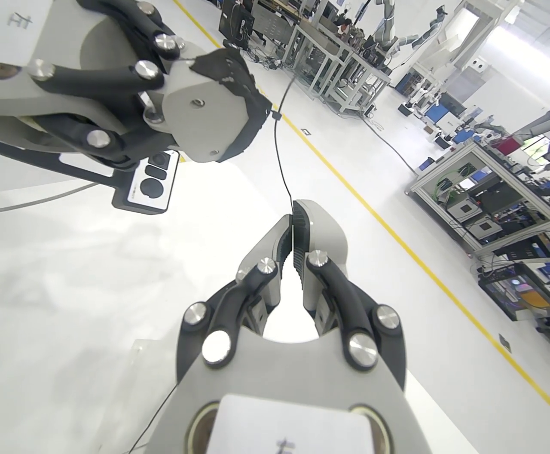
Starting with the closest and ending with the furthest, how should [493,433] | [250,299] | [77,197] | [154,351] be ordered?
1. [250,299]
2. [154,351]
3. [77,197]
4. [493,433]

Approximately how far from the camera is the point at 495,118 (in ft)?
14.59

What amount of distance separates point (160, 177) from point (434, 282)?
2.39 metres

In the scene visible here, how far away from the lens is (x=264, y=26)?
318.0cm

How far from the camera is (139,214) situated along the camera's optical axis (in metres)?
0.32

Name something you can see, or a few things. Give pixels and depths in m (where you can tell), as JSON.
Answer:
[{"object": "thin black zip tie", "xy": [279, 160]}, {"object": "floor", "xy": [378, 181], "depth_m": 2.632}]

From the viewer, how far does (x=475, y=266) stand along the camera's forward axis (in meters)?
2.48

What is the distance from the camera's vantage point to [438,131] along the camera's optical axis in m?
5.25

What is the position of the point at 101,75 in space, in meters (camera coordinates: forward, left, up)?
(0.073, 0.073, 0.052)

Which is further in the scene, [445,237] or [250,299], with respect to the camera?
[445,237]

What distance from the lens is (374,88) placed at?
3736mm

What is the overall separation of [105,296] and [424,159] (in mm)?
5149

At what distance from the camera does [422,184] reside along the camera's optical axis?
269.7 cm

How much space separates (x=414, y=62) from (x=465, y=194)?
451.5 cm

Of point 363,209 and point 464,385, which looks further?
point 363,209

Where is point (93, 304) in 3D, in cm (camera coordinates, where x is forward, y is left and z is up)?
(23.3, 24.1, -11.2)

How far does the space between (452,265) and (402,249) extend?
2.734 feet

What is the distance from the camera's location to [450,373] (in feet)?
4.38
